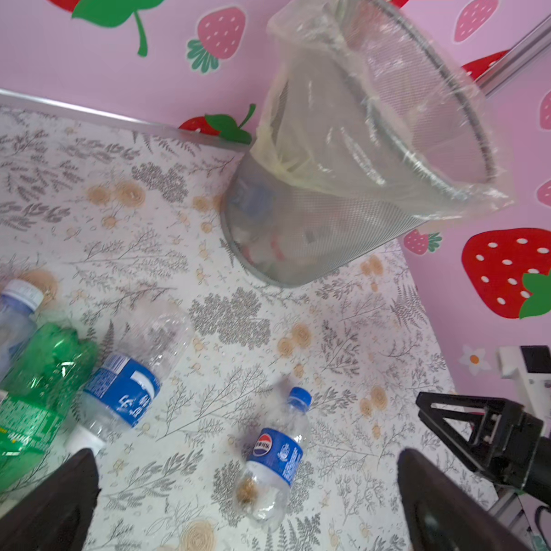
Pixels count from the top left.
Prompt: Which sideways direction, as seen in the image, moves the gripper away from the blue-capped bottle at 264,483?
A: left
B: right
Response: A

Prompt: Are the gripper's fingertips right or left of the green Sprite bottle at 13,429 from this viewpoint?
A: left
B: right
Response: B

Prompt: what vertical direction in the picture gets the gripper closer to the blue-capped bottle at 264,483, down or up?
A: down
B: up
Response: A

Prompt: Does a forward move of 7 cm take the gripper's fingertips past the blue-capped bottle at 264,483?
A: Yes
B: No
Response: B

